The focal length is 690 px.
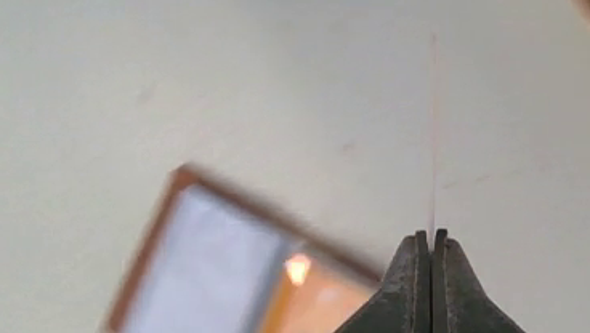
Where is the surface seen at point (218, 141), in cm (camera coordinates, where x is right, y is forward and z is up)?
(-3.8, 38.2, 1.3)

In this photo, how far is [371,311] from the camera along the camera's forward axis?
0.101m

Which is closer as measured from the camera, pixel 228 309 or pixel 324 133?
pixel 324 133

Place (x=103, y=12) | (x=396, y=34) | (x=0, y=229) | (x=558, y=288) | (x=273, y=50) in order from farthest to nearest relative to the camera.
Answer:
(x=0, y=229) > (x=103, y=12) > (x=273, y=50) > (x=396, y=34) > (x=558, y=288)

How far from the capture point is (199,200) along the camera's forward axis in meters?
0.387

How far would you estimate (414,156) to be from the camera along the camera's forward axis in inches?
13.49

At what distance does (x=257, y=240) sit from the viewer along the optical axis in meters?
0.376

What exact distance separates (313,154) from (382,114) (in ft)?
0.138

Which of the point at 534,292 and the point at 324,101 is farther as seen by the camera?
the point at 324,101

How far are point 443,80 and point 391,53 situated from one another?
0.096ft

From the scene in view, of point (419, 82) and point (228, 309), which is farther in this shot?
point (228, 309)

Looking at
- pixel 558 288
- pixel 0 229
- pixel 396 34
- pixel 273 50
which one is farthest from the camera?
pixel 0 229

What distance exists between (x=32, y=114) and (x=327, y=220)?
0.182m

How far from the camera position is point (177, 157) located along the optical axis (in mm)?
392

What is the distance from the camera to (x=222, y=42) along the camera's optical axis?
0.378 metres

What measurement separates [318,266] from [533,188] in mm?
116

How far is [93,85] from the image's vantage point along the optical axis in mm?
408

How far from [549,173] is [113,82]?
0.239 meters

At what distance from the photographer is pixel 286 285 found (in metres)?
0.367

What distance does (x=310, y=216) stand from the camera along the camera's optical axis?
36.6 cm

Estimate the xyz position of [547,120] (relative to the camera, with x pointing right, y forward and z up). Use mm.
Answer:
(121, 317, 22)

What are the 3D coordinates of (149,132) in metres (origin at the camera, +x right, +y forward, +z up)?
(-0.076, 0.397, 0.019)

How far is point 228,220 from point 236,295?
4.1cm
